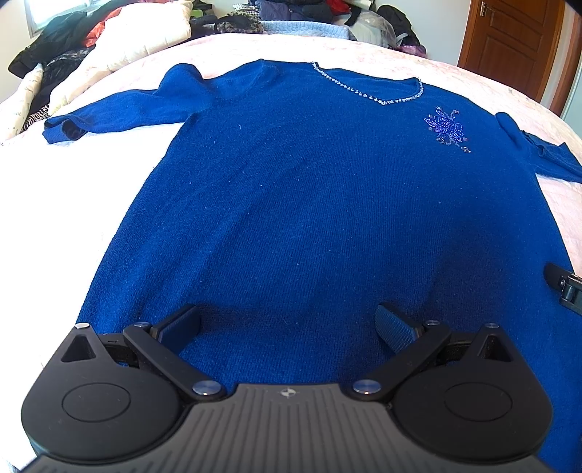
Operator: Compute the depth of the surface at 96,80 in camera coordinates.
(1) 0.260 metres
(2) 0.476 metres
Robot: 2
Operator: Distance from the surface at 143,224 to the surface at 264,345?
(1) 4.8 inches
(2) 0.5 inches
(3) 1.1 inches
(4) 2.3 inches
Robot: 1
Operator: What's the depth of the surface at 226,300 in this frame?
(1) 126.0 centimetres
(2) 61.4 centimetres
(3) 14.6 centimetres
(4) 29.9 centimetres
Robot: 3
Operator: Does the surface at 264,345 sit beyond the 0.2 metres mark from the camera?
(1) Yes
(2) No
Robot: 2
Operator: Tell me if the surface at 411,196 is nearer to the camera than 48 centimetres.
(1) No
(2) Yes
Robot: 2
